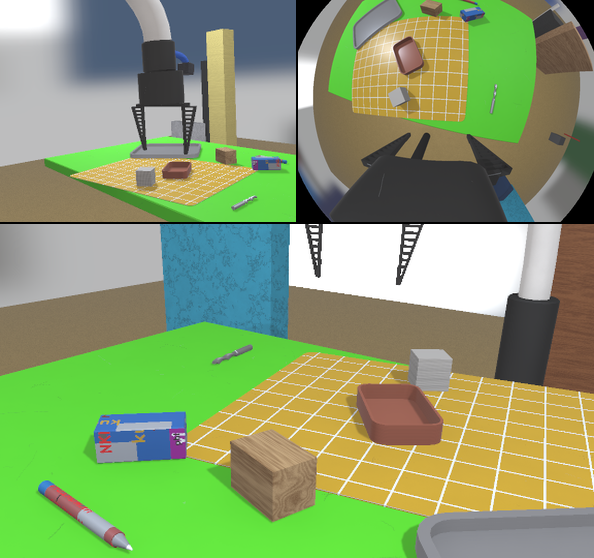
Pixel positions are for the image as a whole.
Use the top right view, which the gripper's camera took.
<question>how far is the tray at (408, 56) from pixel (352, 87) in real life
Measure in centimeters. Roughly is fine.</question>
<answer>25cm</answer>
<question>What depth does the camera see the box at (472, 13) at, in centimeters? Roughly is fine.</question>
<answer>About 18cm.</answer>
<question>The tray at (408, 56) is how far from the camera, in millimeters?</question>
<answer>Its depth is about 223mm.</answer>
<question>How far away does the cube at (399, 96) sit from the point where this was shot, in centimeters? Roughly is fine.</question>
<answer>Around 21cm.</answer>
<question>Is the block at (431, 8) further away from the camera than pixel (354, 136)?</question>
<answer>no</answer>
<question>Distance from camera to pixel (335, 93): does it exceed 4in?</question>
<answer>yes</answer>
